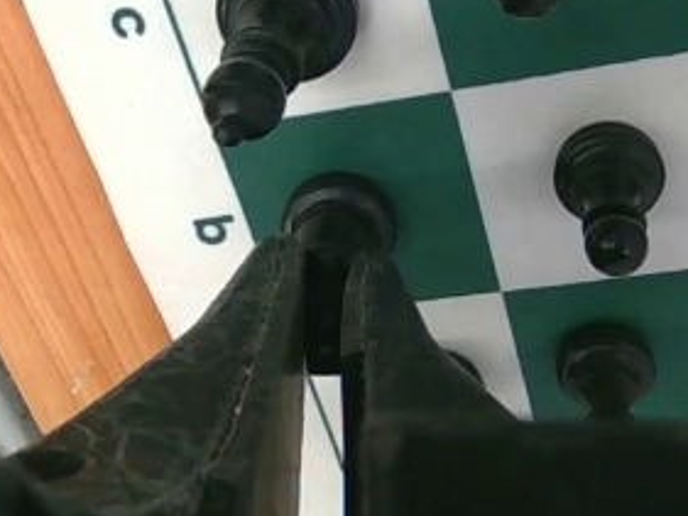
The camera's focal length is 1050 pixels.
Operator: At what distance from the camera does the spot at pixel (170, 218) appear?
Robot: Close to 17.2 cm.
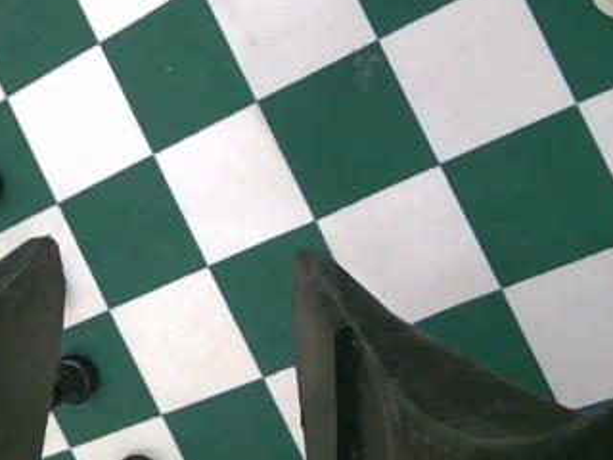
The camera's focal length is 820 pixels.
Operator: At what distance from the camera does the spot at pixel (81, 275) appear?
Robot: Close to 25.6 cm.
